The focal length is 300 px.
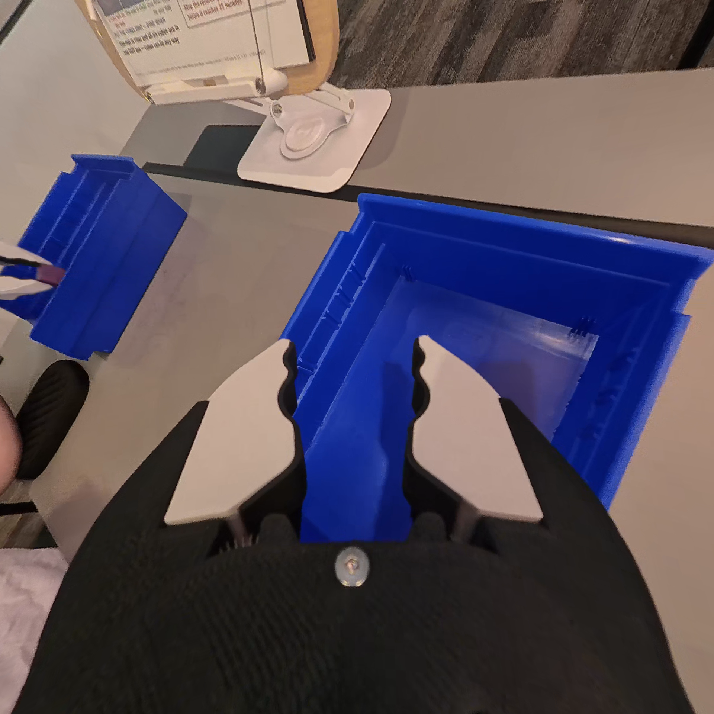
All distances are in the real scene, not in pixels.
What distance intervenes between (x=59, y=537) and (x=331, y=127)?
67.9 centimetres

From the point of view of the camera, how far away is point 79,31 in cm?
194.8

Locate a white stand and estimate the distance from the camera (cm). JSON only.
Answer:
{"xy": [317, 142], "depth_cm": 42.3}

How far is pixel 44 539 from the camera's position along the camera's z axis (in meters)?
0.503

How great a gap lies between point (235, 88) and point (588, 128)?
1.117 feet

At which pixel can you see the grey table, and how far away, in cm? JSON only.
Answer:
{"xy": [541, 135], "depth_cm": 30.7}

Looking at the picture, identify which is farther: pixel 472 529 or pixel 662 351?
pixel 662 351

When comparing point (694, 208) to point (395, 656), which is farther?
point (694, 208)

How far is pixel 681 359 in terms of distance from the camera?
0.216 m

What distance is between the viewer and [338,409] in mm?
303

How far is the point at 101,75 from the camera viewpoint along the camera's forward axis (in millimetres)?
2090

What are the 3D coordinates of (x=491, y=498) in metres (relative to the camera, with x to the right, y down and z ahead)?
(0.029, 0.031, 0.065)

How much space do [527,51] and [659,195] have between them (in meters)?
1.547

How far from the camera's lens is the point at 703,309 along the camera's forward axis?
220 mm

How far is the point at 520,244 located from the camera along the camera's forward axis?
0.197m

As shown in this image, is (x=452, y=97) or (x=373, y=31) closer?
(x=452, y=97)

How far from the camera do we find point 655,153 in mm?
262

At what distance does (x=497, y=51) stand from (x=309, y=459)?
184.6 cm

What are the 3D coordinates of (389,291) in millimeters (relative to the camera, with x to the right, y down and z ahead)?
(34, -69, 315)
